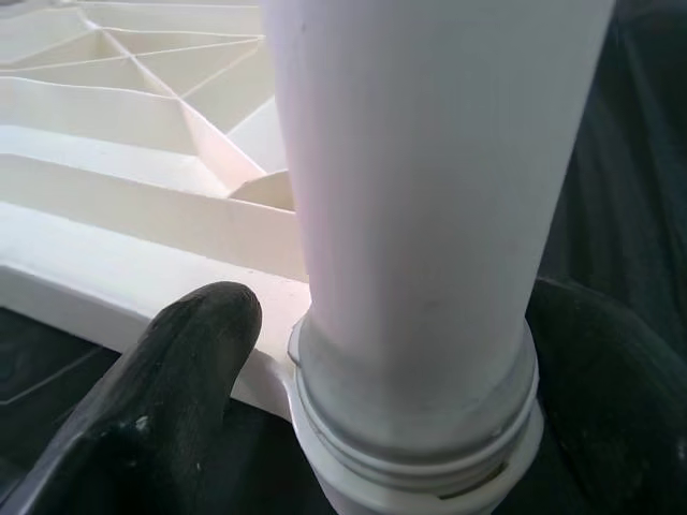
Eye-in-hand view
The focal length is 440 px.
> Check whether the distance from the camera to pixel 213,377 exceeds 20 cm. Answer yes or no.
no
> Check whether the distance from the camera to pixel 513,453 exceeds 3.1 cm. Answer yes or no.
yes
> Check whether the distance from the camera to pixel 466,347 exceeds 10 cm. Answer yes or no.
no
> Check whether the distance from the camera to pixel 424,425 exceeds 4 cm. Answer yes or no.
yes
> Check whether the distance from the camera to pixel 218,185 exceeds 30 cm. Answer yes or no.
no
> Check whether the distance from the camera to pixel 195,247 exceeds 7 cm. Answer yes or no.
yes
